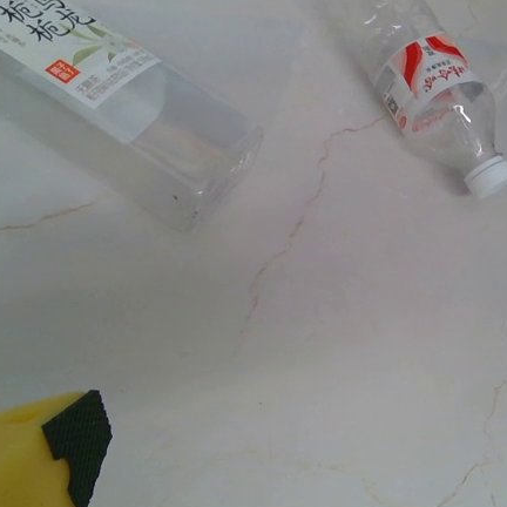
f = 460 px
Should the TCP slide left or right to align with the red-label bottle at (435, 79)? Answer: right
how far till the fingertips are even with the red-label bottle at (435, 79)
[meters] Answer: 0.270 meters
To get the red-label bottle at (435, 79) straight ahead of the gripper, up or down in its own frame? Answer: up
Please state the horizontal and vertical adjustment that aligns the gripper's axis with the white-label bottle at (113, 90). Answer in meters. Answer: left: 0.111 meters; up: 0.040 meters
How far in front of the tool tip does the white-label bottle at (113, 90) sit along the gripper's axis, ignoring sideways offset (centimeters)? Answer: 17.6 centimeters
